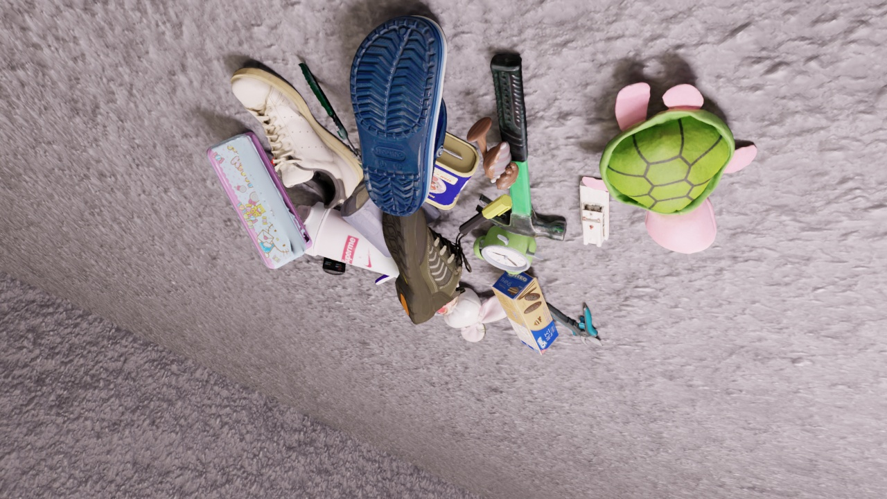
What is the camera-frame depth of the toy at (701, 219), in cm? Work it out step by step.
Opposite edges: (626, 86), (703, 250)
Physical span across the view ~ 20.2 cm
Span in the image = sqrt((703 - 626)**2 + (250 - 86)**2) = 181 px
Focal length ~ 640 px
Depth = focal length * physical span / span in the image = 640 * 20.2 / 181 = 71.4 cm
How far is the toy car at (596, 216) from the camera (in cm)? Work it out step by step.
Opposite edges: (594, 178), (597, 247)
Physical span across the view ~ 9.3 cm
Span in the image = sqrt((597 - 594)**2 + (247 - 178)**2) = 69 px
Depth = focal length * physical span / span in the image = 640 * 9.3 / 69 = 86.3 cm
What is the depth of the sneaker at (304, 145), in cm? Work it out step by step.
Opposite edges: (233, 73), (346, 199)
Physical span across the view ~ 24.3 cm
Span in the image = sqrt((346 - 233)**2 + (199 - 73)**2) = 169 px
Depth = focal length * physical span / span in the image = 640 * 24.3 / 169 = 92.0 cm
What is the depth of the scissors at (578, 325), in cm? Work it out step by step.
Opposite edges: (548, 302), (601, 345)
Physical span across the view ~ 12.3 cm
Span in the image = sqrt((601 - 548)**2 + (345 - 302)**2) = 68 px
Depth = focal length * physical span / span in the image = 640 * 12.3 / 68 = 115.8 cm
